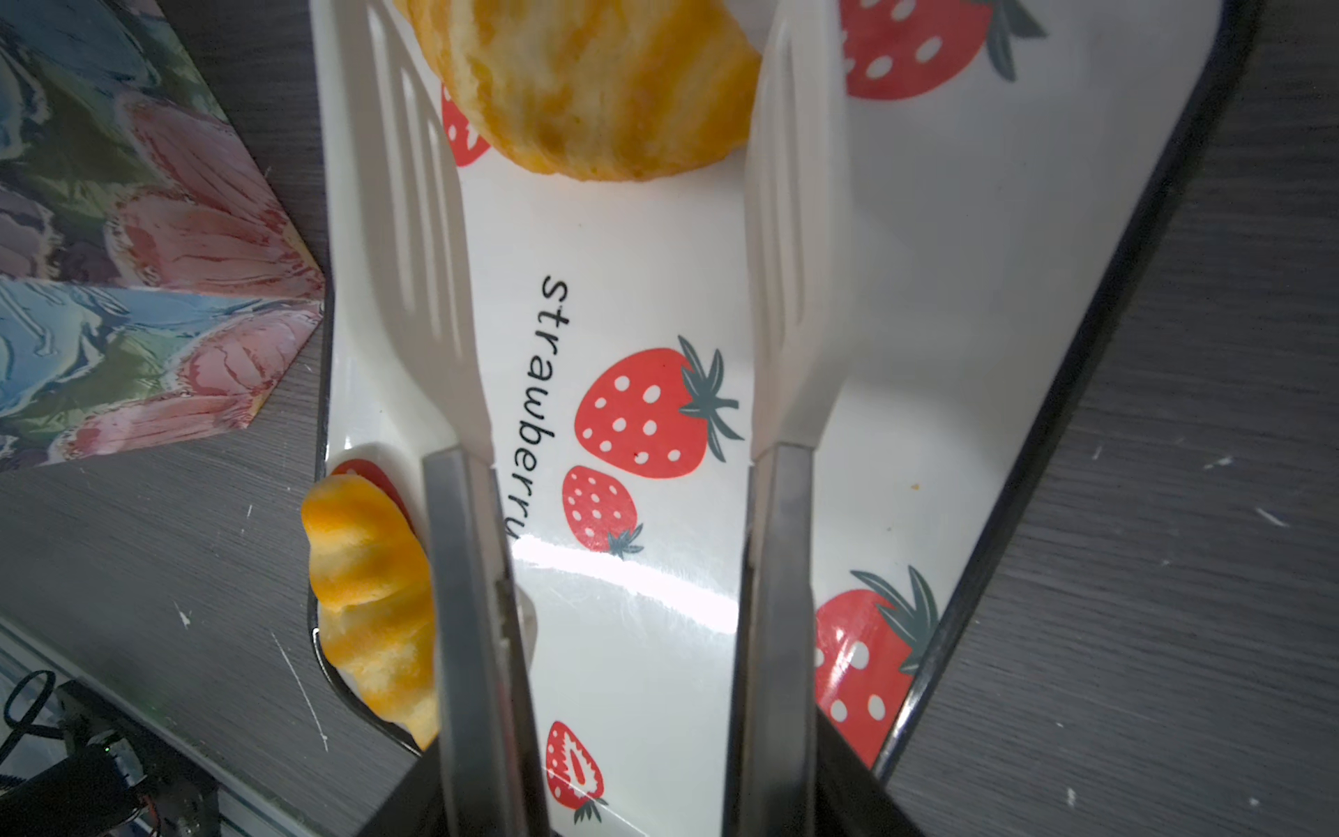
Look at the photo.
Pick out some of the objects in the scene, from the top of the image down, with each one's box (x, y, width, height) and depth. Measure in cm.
- white strawberry tray: [326, 0, 897, 835], 12.7 cm
- yellow bread roll: [407, 0, 353, 181], 12.6 cm
- yellow bread roll: [302, 473, 137, 275], 20.3 cm

